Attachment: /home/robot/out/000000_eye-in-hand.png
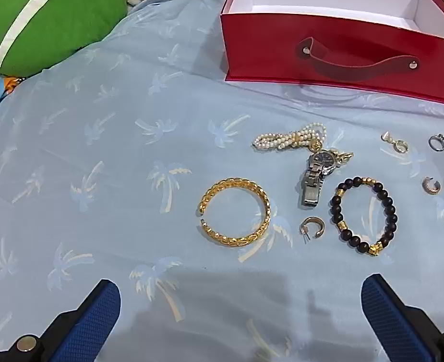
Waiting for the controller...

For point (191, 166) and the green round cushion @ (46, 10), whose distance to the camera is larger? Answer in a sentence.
I think the green round cushion @ (46, 10).

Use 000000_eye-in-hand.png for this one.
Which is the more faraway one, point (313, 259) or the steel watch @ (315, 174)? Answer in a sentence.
It would be the steel watch @ (315, 174).

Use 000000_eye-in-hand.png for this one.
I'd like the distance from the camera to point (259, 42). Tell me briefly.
Roughly 31.0 centimeters.

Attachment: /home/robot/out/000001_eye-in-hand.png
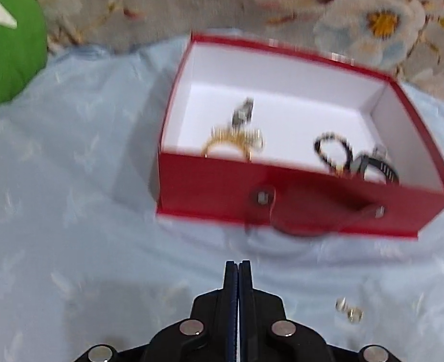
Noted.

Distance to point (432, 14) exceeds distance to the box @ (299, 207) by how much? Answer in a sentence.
Point (432, 14) is farther by 11.5 centimeters.

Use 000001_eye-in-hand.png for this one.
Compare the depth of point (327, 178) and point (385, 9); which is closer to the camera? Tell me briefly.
Point (327, 178), by the look of it.

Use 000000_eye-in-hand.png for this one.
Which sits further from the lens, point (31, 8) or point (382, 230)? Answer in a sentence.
Point (31, 8) sits farther back.

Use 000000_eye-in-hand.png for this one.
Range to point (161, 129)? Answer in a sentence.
Point (161, 129) sits about 31.6 centimeters away.

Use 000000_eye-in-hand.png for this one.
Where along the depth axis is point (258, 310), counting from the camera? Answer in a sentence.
It's 18.6 centimeters away.

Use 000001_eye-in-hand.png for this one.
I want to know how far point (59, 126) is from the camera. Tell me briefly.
Depth: 36.5 centimeters.

